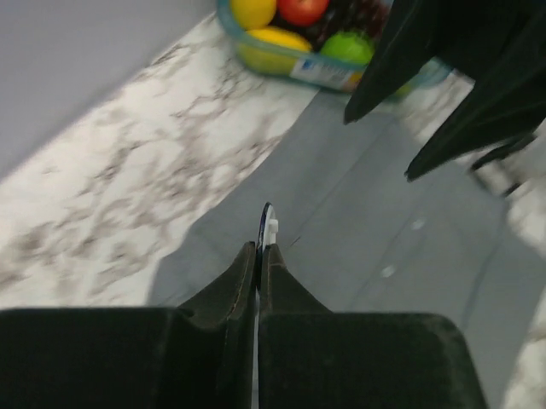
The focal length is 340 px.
<question>What's the depth to the brooch at (268, 223)?
[A] 6.1 inches
[B] 2.9 inches
[C] 12.8 inches
[D] 1.4 inches</question>
<answer>[A]</answer>
<question>the depth at the bowl at (299, 68)?
[A] 53.0 inches
[B] 31.8 inches
[C] 88.4 inches
[D] 19.1 inches</question>
<answer>[D]</answer>
<question>Give me the direct distance from the brooch at (268, 223) to the bowl at (299, 68).
[A] 15.5 inches
[B] 10.7 inches</question>
<answer>[A]</answer>
<question>If you measured from the camera, would the surface at (197, 177) or the surface at (471, 110) be closer?
[A] the surface at (197, 177)
[B] the surface at (471, 110)</question>
<answer>[B]</answer>
<question>For the log: distance between the surface at (93, 227) and the surface at (26, 168)?
[A] 9.3 inches
[B] 1.0 inches
[C] 2.1 inches
[D] 4.5 inches</question>
<answer>[D]</answer>
